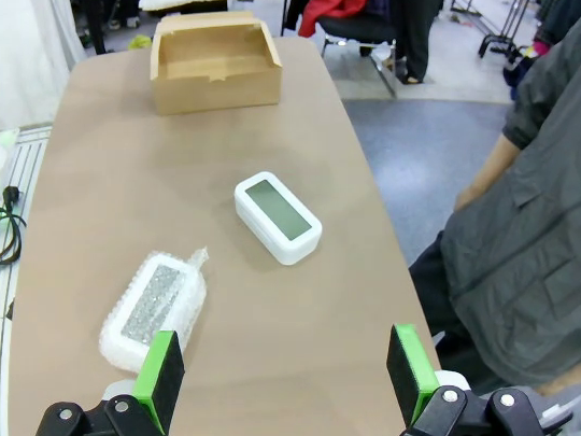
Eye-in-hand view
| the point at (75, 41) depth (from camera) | 73.5 inches |
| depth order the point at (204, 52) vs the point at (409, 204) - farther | The point at (409, 204) |
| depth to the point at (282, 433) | 16.6 inches |
